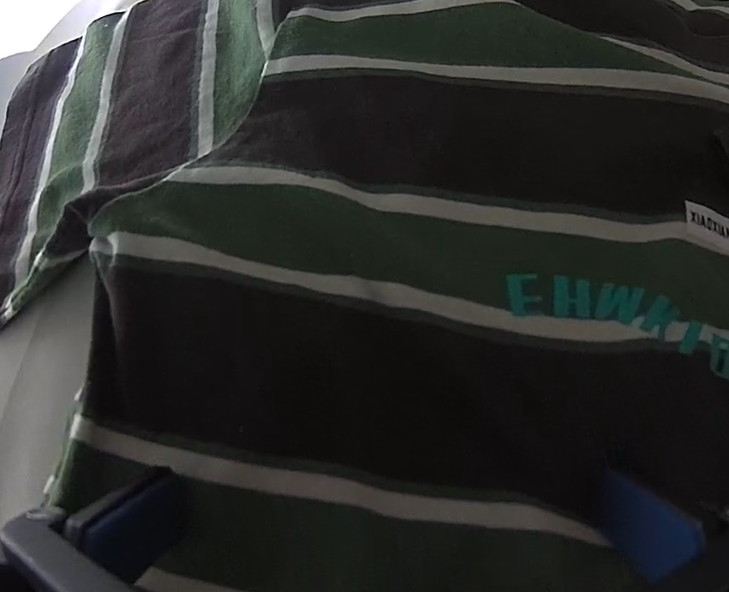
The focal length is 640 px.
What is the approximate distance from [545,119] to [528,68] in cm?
2.1

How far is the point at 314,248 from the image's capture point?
0.17 m

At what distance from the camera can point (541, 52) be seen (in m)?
0.20

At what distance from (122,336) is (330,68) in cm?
10.8

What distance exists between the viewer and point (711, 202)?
177 millimetres

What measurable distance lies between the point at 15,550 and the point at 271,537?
0.07 meters

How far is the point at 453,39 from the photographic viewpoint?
0.20 m

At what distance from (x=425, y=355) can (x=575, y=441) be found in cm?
4.3

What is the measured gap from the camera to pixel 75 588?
0.07 m

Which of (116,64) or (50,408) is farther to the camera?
(116,64)

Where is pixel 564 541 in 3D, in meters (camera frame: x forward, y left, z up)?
(0.136, -0.047, -0.057)

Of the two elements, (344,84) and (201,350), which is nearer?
(201,350)

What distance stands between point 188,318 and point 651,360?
122mm

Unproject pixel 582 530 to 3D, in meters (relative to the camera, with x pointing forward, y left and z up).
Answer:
(0.137, -0.051, -0.055)

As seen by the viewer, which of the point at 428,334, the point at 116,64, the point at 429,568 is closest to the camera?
the point at 429,568

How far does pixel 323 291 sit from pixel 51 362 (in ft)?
0.33

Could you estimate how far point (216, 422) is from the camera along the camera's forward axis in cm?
15.4

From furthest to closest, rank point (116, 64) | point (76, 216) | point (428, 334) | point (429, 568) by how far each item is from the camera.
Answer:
point (116, 64), point (76, 216), point (428, 334), point (429, 568)

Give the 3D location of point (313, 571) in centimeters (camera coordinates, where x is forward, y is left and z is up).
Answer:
(13.6, 1.2, -6.3)

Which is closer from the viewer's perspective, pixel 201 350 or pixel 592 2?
pixel 201 350

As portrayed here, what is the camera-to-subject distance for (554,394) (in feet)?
0.50

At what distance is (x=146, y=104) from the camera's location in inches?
9.09

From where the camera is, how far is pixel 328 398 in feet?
0.51
